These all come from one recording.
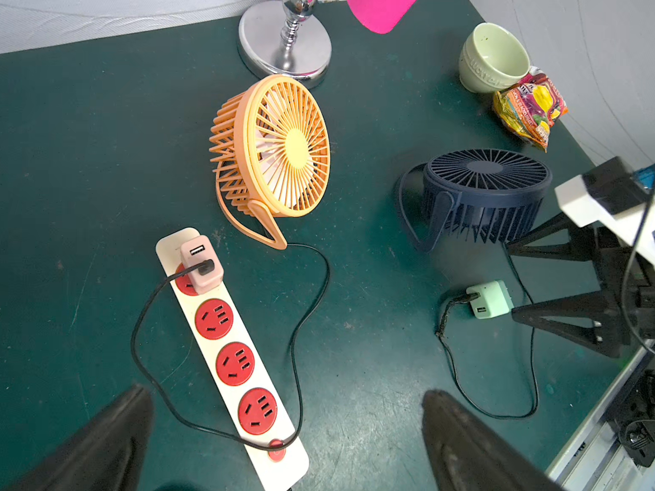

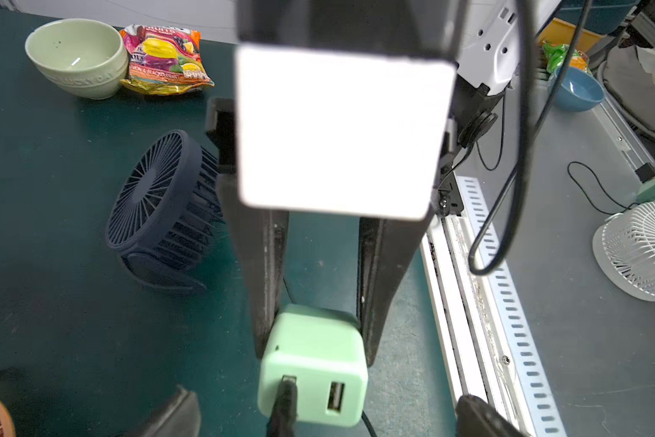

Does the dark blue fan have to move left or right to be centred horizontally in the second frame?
right
